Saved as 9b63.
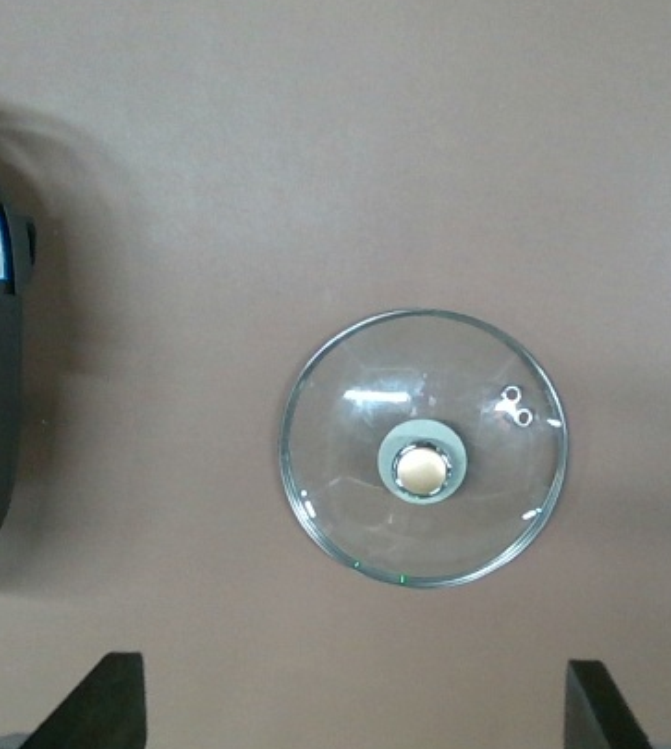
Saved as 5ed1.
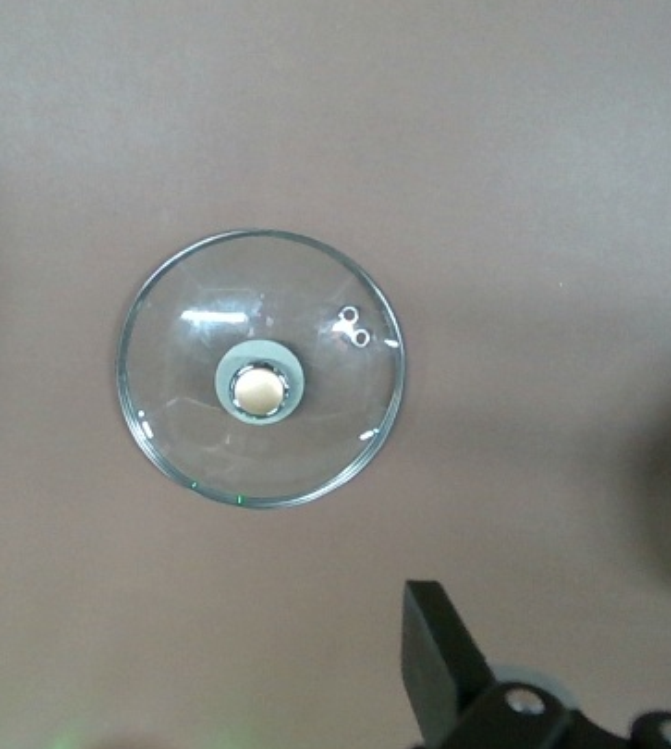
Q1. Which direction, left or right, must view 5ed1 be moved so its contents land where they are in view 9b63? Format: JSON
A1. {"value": "right"}

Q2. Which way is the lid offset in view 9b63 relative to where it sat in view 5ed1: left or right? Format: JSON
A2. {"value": "right"}

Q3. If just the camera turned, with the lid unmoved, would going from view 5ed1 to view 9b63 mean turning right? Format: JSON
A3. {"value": "no"}

